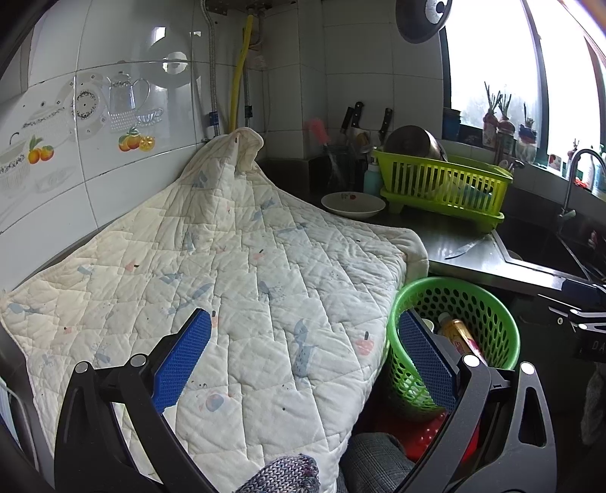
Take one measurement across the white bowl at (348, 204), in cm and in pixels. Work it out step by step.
True size ≈ 18.0 cm
Opposite edges: (321, 200), (382, 209)
Apparent size = sqrt((382 - 321)^2 + (209 - 200)^2) = 62 px
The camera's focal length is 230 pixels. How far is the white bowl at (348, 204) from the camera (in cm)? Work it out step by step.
Depth = focal length * true size / apparent size = 230 * 18.0 / 62 = 66.8 cm
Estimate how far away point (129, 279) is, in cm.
37.5
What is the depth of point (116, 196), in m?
0.381
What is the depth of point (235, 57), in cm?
54.7
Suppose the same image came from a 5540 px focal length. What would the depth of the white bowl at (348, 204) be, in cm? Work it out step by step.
Depth = focal length * true size / apparent size = 5540 * 18.0 / 62 = 1608.4 cm
